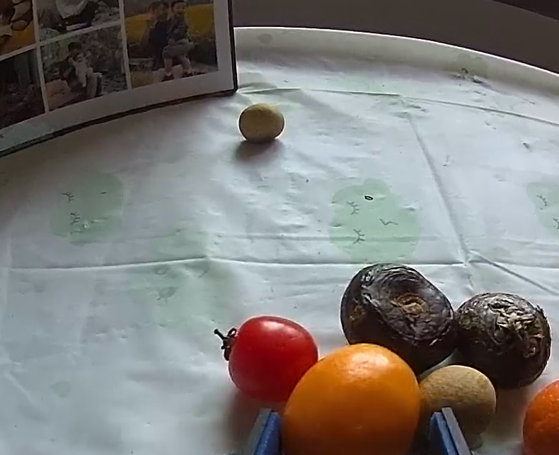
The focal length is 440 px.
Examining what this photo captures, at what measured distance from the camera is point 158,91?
314 millimetres

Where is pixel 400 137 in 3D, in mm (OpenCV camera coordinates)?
(78, -61, 278)

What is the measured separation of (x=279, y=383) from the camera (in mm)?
123

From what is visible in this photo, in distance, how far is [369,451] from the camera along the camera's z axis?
0.326 feet

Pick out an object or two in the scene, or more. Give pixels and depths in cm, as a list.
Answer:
- tan longan (460, 393): 11.6 cm
- red tomato (272, 358): 12.5 cm

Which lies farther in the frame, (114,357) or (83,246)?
(83,246)

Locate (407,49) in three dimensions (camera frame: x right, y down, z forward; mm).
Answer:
(116, -180, 391)

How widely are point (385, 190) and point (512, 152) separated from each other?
0.120 metres

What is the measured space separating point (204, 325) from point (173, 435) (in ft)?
0.150

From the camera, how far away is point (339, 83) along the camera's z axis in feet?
1.135

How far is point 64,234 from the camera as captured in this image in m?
0.207

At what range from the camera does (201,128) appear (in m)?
0.286

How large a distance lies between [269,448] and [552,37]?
81.7 cm

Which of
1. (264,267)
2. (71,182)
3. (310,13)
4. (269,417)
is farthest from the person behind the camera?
(310,13)

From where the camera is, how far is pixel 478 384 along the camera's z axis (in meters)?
0.117

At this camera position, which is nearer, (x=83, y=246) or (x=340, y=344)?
(x=340, y=344)

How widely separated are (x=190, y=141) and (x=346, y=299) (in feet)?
0.561

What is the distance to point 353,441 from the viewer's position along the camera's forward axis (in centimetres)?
9.9
